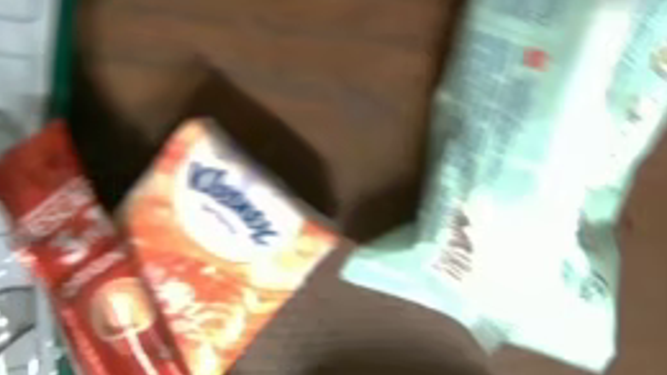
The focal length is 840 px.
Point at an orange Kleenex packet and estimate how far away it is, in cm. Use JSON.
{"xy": [232, 242], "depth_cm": 22.8}
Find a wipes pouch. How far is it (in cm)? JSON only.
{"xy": [601, 11], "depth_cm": 22.5}
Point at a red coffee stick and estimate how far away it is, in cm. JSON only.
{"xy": [70, 247], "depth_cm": 20.9}
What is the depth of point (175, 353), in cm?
23.3
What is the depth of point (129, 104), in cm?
25.1
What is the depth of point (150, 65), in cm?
24.9
